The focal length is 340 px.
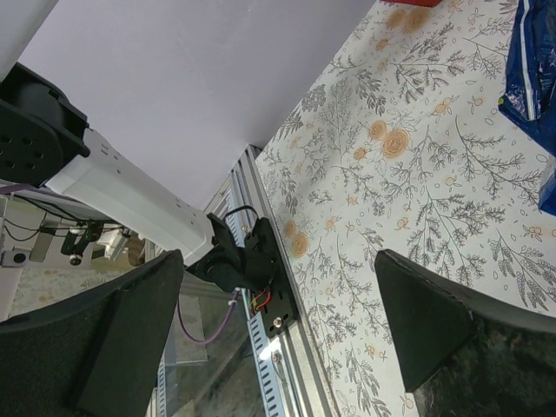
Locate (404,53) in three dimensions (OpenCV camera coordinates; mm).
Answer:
(168, -217, 459)

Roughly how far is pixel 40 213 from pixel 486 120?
0.814 meters

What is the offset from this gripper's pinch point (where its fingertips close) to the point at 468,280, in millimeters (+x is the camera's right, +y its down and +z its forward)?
(178, 45, 169)

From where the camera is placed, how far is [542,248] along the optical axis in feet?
0.918

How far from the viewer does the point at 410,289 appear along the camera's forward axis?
10.8cm

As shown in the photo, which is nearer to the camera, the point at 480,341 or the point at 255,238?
the point at 480,341

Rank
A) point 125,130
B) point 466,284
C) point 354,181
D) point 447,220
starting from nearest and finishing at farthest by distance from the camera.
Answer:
point 466,284
point 447,220
point 354,181
point 125,130

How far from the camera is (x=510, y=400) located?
0.213ft

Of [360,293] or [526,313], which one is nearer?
[526,313]

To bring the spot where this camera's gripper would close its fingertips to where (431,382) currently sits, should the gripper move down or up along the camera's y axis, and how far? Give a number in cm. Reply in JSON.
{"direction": "down", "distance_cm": 2.9}

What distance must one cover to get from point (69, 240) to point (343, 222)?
1268 mm

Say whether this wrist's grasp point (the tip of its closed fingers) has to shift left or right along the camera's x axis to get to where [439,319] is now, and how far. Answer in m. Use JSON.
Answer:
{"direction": "right", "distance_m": 0.042}

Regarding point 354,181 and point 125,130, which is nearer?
point 354,181

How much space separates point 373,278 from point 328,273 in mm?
72

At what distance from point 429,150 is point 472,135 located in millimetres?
47

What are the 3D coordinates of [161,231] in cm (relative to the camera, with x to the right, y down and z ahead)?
(-14.3, 2.3, 40.4)

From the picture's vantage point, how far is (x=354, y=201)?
459 millimetres

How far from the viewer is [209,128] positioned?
27.07 inches

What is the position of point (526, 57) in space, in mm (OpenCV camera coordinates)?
(141, -89, 193)

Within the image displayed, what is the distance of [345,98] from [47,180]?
0.413 meters

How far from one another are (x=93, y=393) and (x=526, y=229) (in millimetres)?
335

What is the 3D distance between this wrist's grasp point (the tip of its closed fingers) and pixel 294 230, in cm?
39.5

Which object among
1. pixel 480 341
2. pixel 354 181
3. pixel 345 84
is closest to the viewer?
pixel 480 341

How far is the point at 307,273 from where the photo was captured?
1.613ft

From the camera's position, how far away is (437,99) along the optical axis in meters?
0.398

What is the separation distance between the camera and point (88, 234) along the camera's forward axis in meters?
1.309

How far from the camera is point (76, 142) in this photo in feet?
0.995
